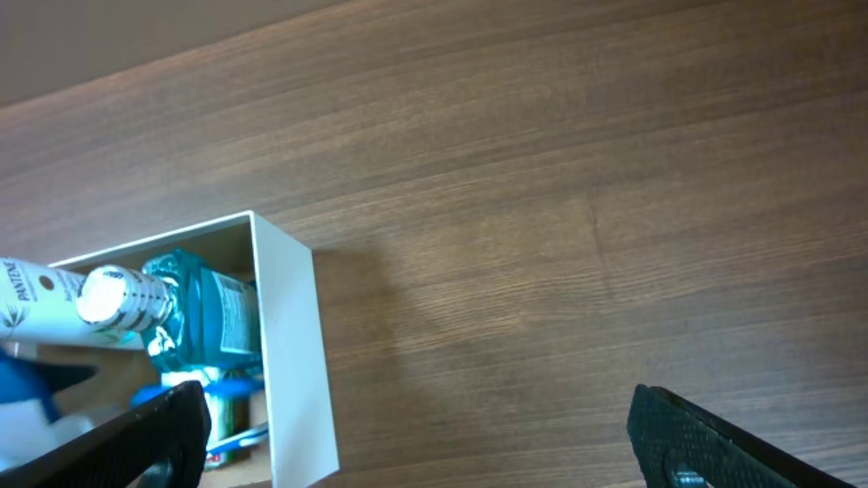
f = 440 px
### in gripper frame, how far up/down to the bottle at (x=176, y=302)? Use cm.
6.7 down

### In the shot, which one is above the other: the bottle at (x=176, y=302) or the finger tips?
the bottle at (x=176, y=302)

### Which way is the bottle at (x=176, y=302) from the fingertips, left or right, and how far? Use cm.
14.9 left

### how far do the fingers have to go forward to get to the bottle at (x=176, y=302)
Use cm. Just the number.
14.5

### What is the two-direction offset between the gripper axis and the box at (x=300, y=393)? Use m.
0.091 left, then 0.152 down

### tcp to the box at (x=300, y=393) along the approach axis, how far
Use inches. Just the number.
6.4

